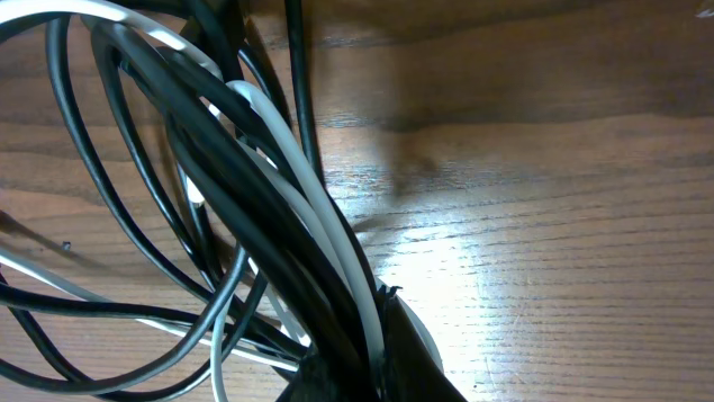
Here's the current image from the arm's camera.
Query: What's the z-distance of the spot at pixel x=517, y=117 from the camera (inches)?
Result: 4.3 in
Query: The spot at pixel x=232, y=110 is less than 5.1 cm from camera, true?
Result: no
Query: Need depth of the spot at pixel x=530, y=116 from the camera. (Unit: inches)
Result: 4.3 in
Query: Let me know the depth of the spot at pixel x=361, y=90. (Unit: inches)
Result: 4.5 in
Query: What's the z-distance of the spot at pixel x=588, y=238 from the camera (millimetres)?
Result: 120 mm
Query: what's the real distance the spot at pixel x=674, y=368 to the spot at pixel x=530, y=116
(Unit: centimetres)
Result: 10.9 cm
